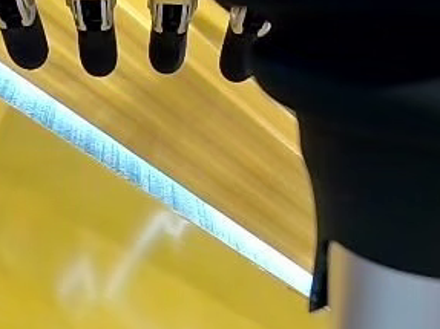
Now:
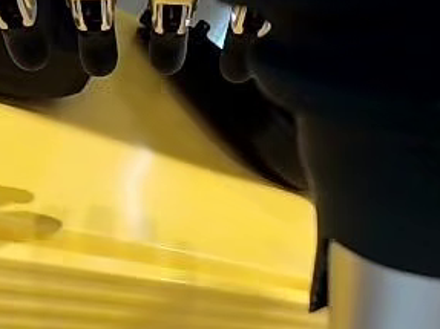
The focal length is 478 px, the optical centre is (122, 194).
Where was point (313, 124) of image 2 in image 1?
on the gripper
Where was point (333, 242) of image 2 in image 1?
on the gripper
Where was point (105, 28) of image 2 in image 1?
on the gripper
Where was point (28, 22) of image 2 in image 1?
on the gripper
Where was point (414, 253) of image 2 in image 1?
on the gripper
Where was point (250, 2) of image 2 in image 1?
on the gripper
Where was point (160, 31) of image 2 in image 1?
on the gripper
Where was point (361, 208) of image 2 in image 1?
on the gripper
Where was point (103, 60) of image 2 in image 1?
on the gripper
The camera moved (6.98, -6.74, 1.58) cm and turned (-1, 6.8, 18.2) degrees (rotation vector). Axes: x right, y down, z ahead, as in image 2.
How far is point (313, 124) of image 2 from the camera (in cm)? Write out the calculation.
Match in image 1: it moves with the camera, so can't triangulate
Depth ~ 6.0 cm
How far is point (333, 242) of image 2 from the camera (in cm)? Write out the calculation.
Match in image 1: it moves with the camera, so can't triangulate
Depth ~ 6.9 cm
